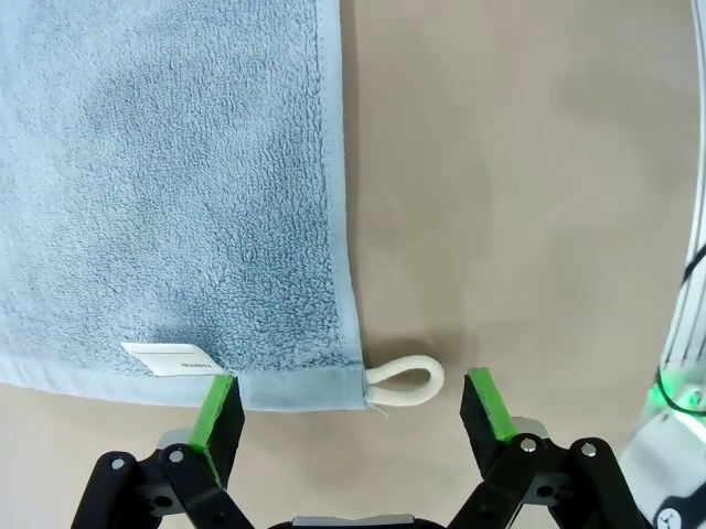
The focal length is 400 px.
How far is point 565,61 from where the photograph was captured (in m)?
0.115

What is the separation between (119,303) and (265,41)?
11.6 centimetres

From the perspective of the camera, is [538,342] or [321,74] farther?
[538,342]

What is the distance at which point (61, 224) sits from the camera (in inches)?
5.32

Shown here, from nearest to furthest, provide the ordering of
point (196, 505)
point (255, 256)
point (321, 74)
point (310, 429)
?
point (196, 505) → point (321, 74) → point (255, 256) → point (310, 429)

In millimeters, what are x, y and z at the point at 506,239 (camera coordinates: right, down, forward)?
(56, -12, 137)

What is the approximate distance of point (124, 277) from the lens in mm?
143

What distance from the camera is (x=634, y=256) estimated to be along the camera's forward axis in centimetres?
13.8

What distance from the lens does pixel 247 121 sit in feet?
0.409

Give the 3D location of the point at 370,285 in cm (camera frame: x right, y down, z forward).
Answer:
(0.7, 0.5, 14.3)

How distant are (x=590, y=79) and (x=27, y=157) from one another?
0.745ft

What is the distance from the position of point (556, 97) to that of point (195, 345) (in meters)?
0.167

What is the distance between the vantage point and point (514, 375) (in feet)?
0.511

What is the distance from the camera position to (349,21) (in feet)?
0.372

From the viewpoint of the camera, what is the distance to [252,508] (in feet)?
0.609

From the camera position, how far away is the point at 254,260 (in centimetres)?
14.0

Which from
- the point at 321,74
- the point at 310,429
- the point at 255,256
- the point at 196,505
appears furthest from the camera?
the point at 310,429

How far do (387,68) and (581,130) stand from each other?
2.91 inches

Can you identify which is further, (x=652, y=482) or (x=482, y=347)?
(x=652, y=482)

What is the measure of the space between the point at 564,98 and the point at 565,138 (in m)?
0.015

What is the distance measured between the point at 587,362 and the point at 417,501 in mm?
109

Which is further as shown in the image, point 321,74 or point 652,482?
point 652,482

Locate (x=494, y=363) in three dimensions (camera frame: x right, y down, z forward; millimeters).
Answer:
(59, 37, 154)
